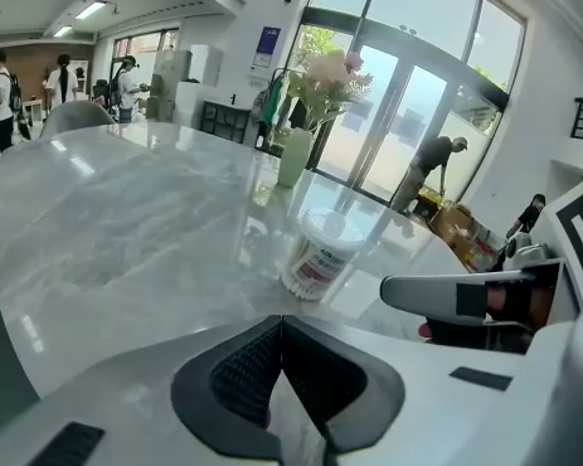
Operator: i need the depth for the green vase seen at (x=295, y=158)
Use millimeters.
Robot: The z-distance from the camera to the green vase seen at (x=295, y=158) is 370 mm.
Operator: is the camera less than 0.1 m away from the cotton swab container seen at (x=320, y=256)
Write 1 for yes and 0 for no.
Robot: 0
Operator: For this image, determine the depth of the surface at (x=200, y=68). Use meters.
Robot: The surface at (x=200, y=68) appears at a camera distance of 2.198 m.
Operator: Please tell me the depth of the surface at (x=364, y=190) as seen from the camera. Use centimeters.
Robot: Looking through the camera, the surface at (x=364, y=190) is about 303.9 cm away.
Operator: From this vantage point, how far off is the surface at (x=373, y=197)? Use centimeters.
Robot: The distance between the lens and the surface at (x=373, y=197) is 303.5 cm.
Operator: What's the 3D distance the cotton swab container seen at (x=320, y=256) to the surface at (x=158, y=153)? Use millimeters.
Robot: distance from the cotton swab container seen at (x=320, y=256) to the surface at (x=158, y=153) is roughly 418 mm
